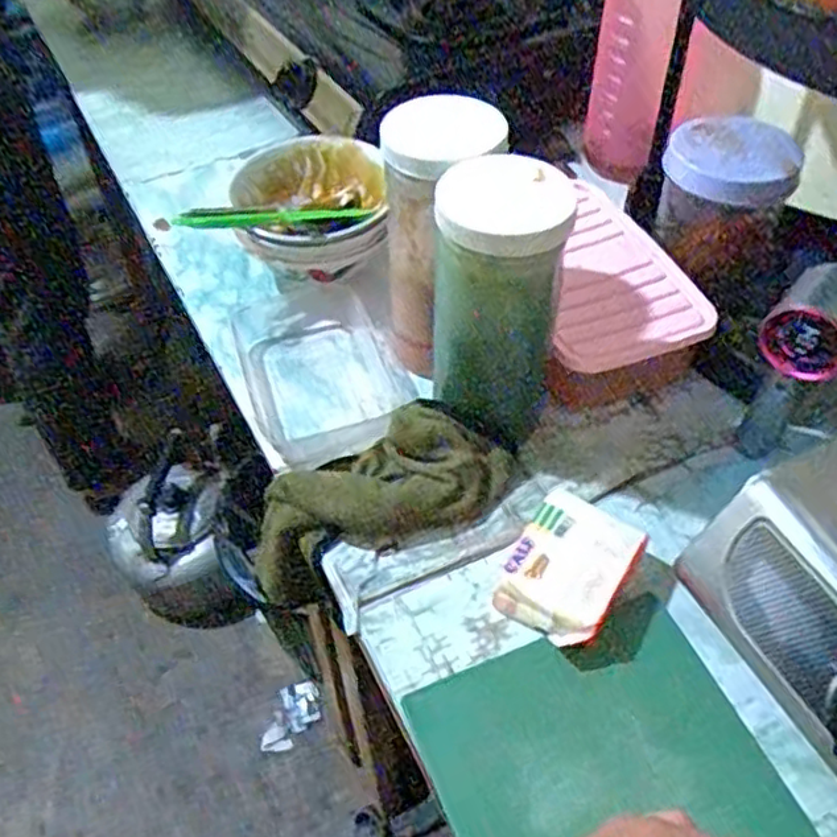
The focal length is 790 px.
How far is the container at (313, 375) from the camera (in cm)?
67.6
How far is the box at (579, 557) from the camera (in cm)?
53.4
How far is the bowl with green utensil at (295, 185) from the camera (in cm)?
74.4
